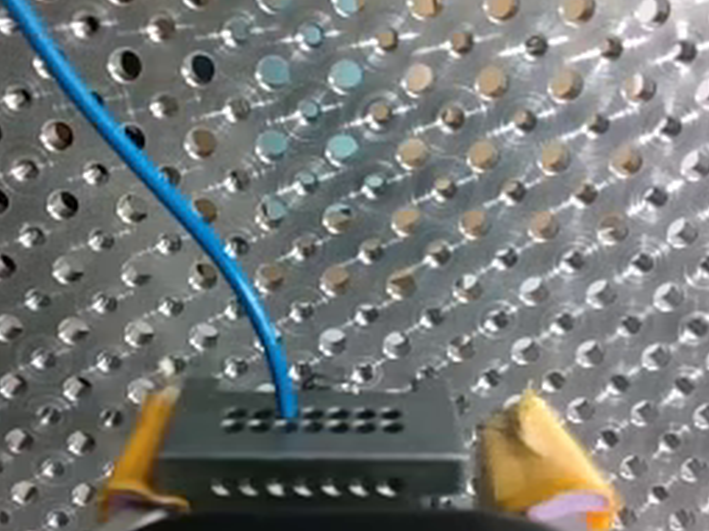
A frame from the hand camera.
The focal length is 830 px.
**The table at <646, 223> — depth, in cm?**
24.8

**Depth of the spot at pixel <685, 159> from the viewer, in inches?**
9.6

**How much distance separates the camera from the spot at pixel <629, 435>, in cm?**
27.2

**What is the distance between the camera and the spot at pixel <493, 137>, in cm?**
23.9

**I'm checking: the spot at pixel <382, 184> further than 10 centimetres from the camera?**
yes

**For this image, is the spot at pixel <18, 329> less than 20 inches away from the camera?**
yes

